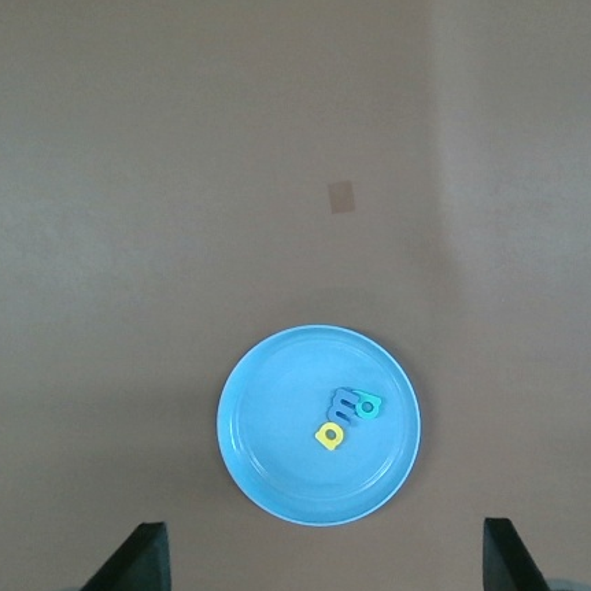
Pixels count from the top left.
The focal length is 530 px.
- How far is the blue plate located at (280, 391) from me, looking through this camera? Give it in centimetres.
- About 53.2cm.
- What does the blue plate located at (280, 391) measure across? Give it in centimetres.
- About 19.7cm.
